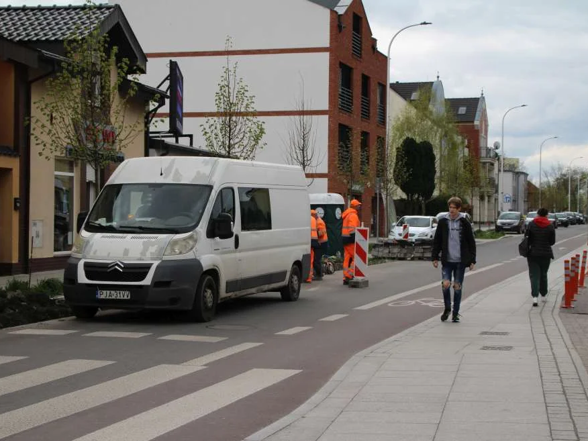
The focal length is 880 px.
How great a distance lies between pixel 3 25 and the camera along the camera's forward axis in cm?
2336

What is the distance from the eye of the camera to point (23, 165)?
68.5 ft

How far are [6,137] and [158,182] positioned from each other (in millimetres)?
8548

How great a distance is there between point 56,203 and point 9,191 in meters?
2.40

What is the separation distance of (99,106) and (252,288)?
612 centimetres

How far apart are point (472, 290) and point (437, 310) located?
4.66 metres

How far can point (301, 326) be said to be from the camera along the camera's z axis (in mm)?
12961

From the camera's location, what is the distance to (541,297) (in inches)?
672

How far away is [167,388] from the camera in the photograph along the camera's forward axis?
7.99 metres

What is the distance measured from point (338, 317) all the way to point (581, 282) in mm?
8773

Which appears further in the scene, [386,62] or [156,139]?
[386,62]

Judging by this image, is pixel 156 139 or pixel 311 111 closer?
pixel 156 139

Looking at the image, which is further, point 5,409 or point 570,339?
point 570,339

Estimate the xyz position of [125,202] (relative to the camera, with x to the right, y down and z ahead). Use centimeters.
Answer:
(-259, -28, 1359)

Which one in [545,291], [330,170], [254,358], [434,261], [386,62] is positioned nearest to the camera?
[254,358]

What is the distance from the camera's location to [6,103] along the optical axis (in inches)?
818

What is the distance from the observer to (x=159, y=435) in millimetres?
6196

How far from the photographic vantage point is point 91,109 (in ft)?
59.0

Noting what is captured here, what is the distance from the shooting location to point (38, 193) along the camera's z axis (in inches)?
853

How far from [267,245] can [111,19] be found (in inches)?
430

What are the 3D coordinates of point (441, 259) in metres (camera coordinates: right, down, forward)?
(2.25, 0.60, 13.47)

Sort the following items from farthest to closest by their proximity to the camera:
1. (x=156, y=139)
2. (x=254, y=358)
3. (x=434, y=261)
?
(x=156, y=139), (x=434, y=261), (x=254, y=358)

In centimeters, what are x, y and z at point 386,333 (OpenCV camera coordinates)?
(128, 158, 1227)
